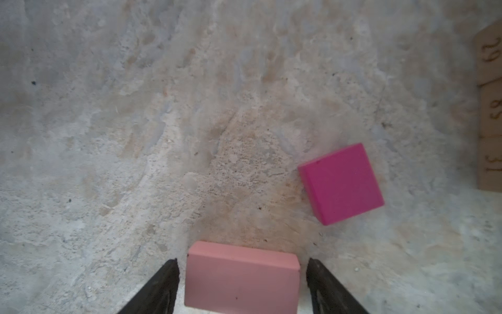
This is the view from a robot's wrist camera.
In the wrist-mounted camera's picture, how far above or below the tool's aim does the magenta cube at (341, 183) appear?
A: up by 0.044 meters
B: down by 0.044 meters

A

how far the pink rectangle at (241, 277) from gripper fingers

0.003 meters

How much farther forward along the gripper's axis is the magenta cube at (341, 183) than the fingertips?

0.010 meters

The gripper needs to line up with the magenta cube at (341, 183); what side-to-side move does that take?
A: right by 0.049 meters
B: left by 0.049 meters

A

